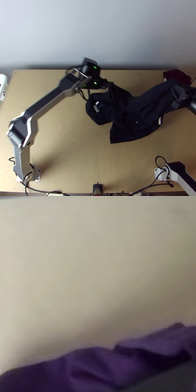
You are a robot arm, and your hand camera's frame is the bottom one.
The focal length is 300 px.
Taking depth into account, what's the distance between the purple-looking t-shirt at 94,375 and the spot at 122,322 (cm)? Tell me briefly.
Roughly 8.2cm.
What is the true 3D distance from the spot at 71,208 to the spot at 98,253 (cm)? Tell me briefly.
7.6cm
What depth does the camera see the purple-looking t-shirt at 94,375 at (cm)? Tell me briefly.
28.0cm.
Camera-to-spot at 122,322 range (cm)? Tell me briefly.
Around 34.1cm.
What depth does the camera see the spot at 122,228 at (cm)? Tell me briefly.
The spot at 122,228 sits about 40.1cm away.
